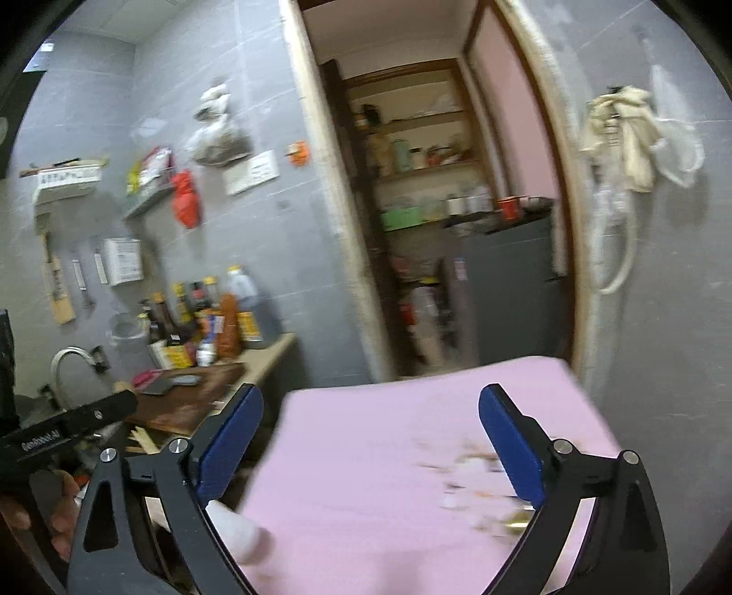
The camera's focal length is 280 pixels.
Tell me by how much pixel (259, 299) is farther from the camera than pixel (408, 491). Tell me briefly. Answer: Close to 48.7 cm.
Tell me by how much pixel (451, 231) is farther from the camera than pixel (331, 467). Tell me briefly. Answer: Close to 97.1 cm.
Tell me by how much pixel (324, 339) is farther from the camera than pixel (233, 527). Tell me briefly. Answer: Close to 64.8 cm.
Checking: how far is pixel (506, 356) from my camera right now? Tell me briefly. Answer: It's about 115.9 cm away.
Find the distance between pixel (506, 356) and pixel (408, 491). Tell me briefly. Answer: Somewhere around 106.5 cm.
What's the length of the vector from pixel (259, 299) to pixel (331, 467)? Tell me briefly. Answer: Around 55.2 cm.
